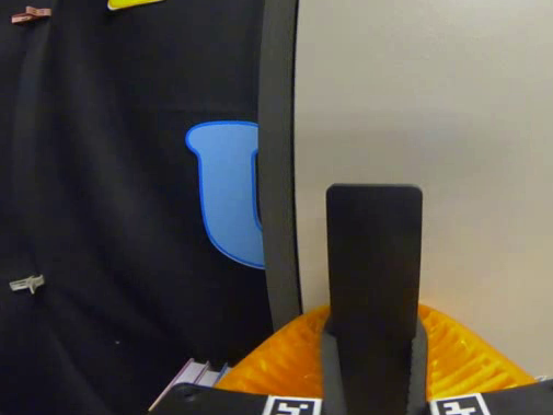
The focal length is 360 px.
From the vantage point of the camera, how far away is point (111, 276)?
71.6 cm

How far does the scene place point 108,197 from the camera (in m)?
0.67

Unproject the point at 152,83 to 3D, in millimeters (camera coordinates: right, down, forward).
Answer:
(-242, -244, 604)

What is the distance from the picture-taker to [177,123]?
61.5 cm

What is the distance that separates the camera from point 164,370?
0.75 metres

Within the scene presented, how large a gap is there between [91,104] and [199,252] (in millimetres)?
391

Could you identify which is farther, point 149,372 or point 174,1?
point 149,372

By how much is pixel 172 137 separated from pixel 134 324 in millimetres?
488

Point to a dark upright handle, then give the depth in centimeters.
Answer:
(372,291), 11.3 centimeters

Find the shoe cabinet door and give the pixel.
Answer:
[522, 50]

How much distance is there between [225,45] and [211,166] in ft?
0.80

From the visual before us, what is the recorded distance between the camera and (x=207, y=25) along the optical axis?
55.6 cm

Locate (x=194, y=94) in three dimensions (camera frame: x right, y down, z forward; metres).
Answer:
(-0.153, -0.216, 0.594)

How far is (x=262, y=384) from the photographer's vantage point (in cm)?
9.8

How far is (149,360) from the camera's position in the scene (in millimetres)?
762

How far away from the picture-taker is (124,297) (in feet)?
2.40

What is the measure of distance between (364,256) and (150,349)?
32.15 inches
